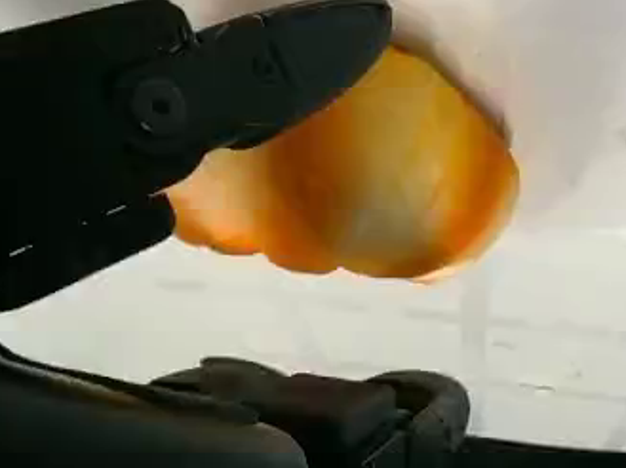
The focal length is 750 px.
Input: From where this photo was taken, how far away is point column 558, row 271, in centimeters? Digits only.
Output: 27.8
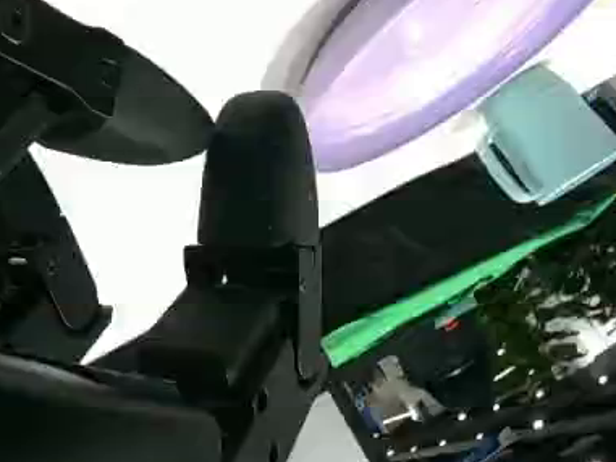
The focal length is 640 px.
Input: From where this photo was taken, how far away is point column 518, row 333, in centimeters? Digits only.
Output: 439.7
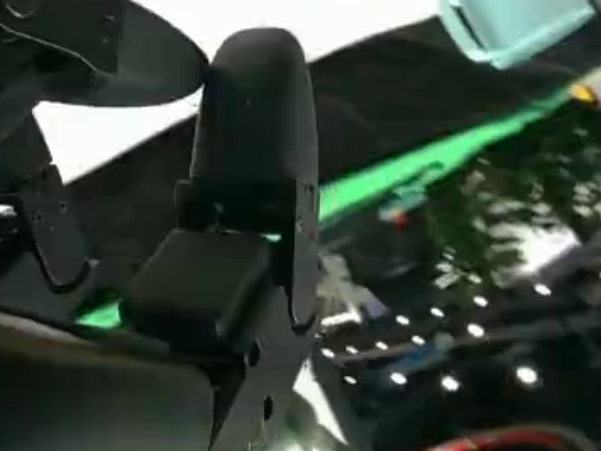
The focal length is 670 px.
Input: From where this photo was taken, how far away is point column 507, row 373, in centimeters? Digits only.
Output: 482.7
